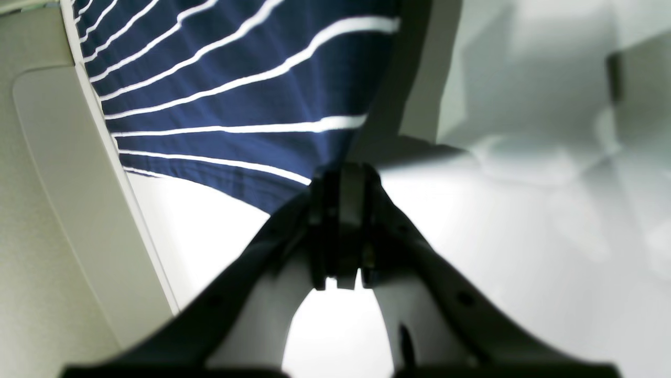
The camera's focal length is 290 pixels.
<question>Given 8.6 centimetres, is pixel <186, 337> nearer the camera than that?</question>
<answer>Yep.</answer>
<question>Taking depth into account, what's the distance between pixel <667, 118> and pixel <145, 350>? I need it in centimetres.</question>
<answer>15.1 centimetres.</answer>
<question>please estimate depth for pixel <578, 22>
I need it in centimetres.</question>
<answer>9.2 centimetres.</answer>
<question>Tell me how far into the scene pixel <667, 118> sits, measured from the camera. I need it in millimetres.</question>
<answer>87 millimetres.</answer>
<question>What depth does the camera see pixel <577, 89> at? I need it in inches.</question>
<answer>3.9 inches.</answer>
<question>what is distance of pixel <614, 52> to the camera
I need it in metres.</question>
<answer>0.089 metres.</answer>
